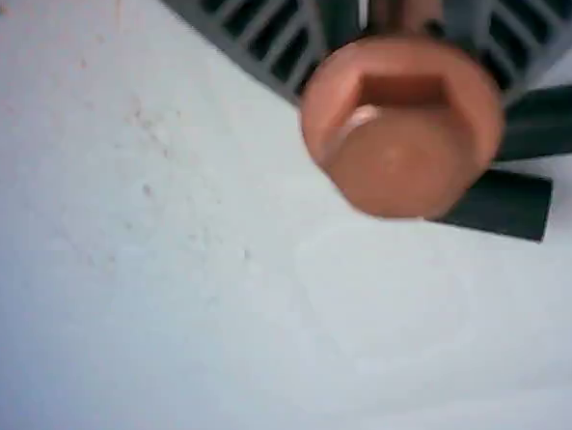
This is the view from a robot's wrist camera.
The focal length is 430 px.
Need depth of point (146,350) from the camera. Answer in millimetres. 210 mm
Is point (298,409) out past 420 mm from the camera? No
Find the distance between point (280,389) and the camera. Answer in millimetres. 211 mm
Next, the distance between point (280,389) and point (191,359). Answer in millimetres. 45 mm
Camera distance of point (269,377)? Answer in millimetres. 211 mm
